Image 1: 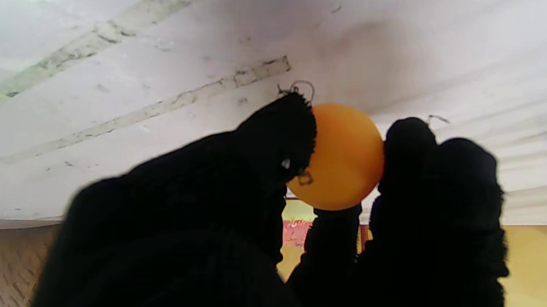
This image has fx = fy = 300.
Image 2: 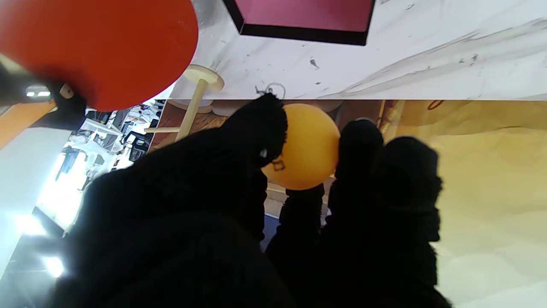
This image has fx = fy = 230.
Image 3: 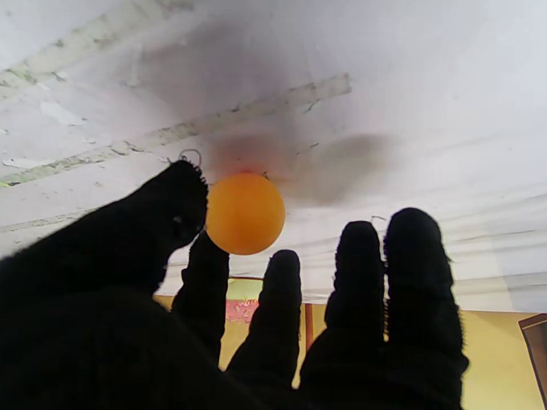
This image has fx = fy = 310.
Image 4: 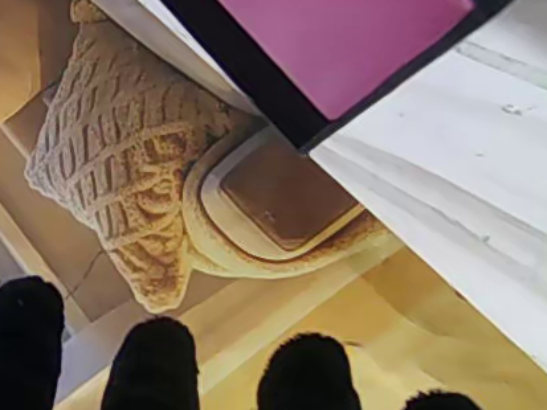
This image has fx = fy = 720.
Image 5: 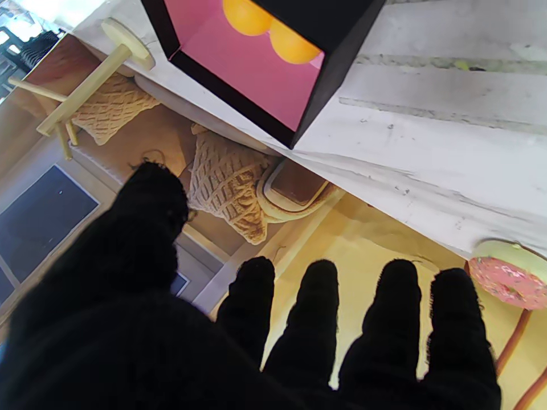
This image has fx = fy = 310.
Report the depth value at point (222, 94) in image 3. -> ~11.2 cm
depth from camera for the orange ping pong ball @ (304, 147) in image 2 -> ~10.8 cm
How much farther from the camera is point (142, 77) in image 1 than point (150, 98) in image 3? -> 3.4 cm
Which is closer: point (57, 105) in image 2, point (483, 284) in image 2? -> point (57, 105) in image 2
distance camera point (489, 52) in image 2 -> ~26.7 cm
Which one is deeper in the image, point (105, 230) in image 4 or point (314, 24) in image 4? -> point (105, 230) in image 4
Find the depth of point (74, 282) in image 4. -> ~55.8 cm
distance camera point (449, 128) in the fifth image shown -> ~23.4 cm
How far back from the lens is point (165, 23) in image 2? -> ~22.1 cm
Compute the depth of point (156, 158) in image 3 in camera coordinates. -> ~14.5 cm
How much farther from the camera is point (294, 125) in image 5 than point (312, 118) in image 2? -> 14.0 cm
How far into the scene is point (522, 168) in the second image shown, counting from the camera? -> ~35.9 cm
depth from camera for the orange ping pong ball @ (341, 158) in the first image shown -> ~10.5 cm
